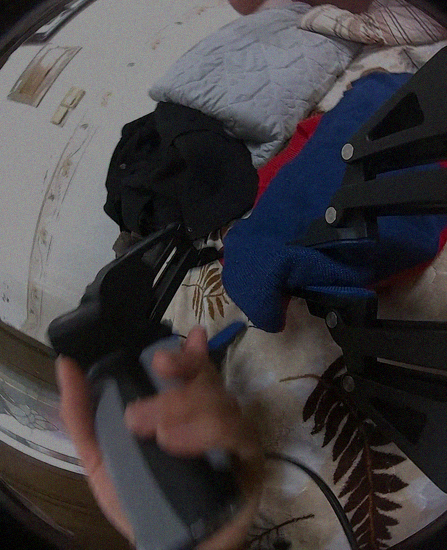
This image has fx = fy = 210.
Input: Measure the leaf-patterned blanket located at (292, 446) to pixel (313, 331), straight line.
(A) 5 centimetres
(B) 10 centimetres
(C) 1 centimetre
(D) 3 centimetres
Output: (B) 10 centimetres
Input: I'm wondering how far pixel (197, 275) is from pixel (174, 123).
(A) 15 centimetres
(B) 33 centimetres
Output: (B) 33 centimetres
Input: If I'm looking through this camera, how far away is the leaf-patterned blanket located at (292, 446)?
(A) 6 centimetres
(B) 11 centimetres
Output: (B) 11 centimetres
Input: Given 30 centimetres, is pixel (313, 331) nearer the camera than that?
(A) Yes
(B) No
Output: (A) Yes
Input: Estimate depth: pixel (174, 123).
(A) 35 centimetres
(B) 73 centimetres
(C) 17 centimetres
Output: (A) 35 centimetres
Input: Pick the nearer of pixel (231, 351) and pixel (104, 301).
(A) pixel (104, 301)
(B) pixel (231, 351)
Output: (A) pixel (104, 301)
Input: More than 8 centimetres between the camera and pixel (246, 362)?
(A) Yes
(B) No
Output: (A) Yes
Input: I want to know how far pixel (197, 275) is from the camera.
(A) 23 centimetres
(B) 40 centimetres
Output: (B) 40 centimetres
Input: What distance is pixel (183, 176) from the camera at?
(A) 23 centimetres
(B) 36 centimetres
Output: (B) 36 centimetres
